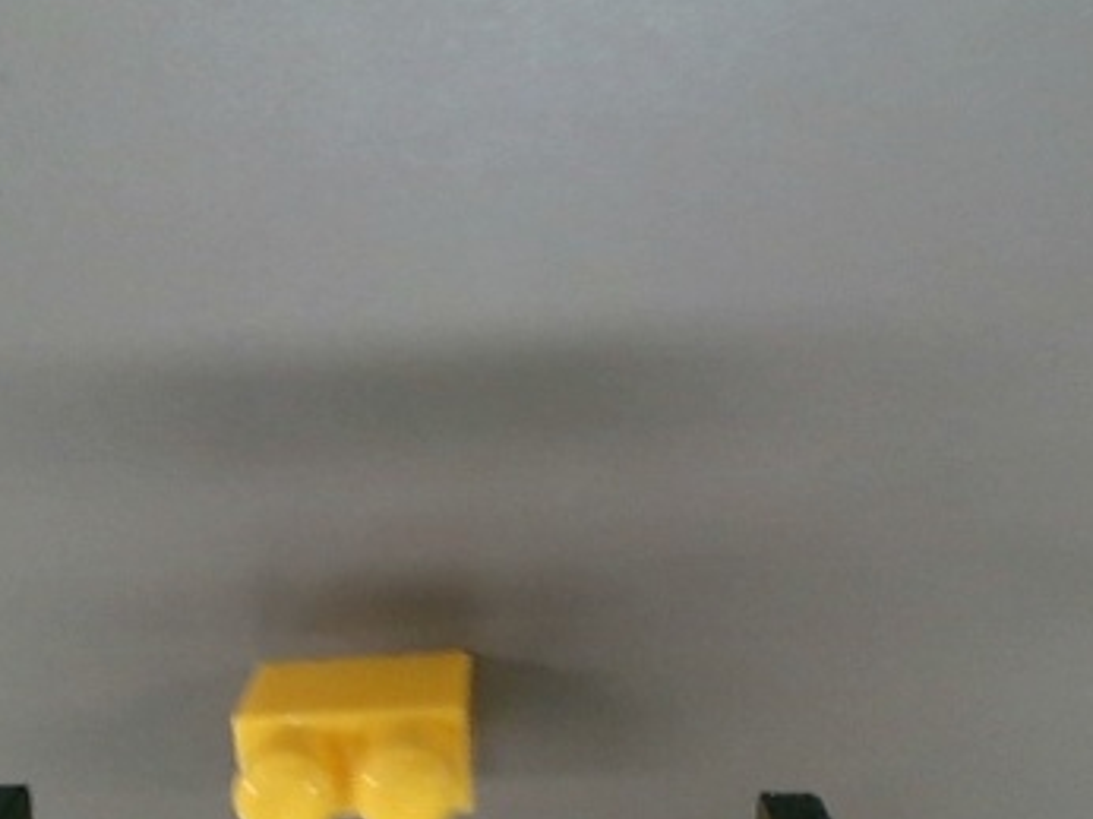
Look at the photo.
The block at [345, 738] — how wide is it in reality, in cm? 6.1 centimeters
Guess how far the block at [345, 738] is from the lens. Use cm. 32.2 centimeters
